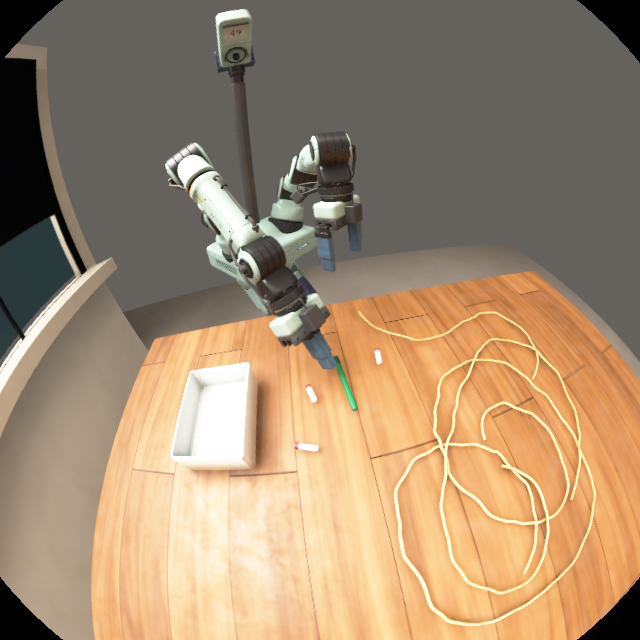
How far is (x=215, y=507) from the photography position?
0.982 feet

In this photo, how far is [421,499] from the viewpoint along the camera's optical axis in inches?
11.02

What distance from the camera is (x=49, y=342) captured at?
0.527m

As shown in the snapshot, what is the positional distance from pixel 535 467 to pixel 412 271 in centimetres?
213.7

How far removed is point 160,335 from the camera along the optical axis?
1.968m

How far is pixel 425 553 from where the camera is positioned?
21.2cm

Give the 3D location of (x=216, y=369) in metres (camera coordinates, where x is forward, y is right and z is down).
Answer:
(0.469, -0.212, 0.101)

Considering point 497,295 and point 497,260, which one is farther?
point 497,260

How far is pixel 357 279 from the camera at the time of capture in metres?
2.204

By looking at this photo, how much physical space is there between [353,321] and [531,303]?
56.9 cm

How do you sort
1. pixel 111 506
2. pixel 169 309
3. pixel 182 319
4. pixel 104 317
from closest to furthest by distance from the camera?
pixel 111 506, pixel 104 317, pixel 182 319, pixel 169 309

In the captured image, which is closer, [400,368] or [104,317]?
[400,368]

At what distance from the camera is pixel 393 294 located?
68.2 cm

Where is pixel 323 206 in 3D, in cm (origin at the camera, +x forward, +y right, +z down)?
(41.1, 0.6, -20.3)

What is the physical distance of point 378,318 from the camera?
0.612 meters

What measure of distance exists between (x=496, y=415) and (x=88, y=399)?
5.394 ft

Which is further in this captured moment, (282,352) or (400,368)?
(282,352)

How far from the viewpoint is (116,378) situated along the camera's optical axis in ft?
3.667

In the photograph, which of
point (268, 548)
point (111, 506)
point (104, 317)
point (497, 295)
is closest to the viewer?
point (268, 548)

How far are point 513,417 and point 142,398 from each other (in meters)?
0.826

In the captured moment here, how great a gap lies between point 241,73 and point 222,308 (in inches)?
74.97

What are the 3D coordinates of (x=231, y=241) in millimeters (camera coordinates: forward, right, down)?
(383, -149, -132)

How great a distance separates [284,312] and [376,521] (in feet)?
1.180
